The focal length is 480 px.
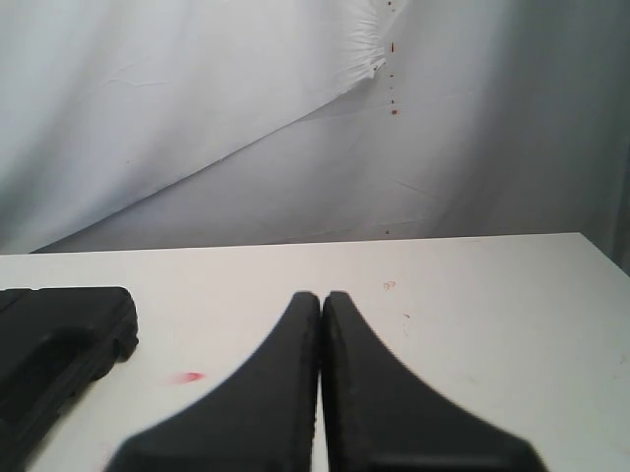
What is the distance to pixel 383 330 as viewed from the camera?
50.8 centimetres

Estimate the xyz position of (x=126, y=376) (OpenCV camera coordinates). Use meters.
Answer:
(-0.179, 0.152, 0.466)

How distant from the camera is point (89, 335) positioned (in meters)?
0.448

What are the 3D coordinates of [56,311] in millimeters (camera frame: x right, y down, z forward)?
(-250, 92, 476)

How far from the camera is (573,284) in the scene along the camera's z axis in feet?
1.870

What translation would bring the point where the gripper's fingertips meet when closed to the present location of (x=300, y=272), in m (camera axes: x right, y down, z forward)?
(-0.019, 0.041, 0.520)

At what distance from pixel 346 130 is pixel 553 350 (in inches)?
22.82

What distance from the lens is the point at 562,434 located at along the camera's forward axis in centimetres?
37.4

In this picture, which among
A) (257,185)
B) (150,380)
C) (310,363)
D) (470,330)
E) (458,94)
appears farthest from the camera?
(257,185)

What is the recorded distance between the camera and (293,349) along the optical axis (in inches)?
3.40

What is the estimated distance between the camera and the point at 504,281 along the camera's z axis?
584 mm

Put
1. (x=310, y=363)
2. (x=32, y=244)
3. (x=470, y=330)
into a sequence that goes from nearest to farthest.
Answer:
1. (x=310, y=363)
2. (x=470, y=330)
3. (x=32, y=244)

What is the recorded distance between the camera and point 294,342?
89 mm

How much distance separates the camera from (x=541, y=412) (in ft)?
1.293

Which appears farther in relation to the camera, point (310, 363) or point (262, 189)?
point (262, 189)

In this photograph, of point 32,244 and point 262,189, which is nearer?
point 262,189

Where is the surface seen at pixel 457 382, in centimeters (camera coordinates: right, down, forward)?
(12.6, 14.6, 43.1)

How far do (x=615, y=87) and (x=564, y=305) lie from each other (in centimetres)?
54.9

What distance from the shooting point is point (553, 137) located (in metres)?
0.921

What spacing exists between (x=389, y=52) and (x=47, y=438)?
30.07 inches

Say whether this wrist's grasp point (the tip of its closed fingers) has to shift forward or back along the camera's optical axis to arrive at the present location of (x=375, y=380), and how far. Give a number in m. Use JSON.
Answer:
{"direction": "back", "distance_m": 0.044}

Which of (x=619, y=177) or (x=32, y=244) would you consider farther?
(x=32, y=244)

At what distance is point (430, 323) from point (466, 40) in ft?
1.870

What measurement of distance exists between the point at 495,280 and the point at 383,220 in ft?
1.409

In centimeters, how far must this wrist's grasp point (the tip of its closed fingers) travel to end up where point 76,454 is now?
35.7

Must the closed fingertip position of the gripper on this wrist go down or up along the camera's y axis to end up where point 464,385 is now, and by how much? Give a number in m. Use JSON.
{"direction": "down", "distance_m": 0.115}

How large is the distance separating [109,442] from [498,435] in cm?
41.0
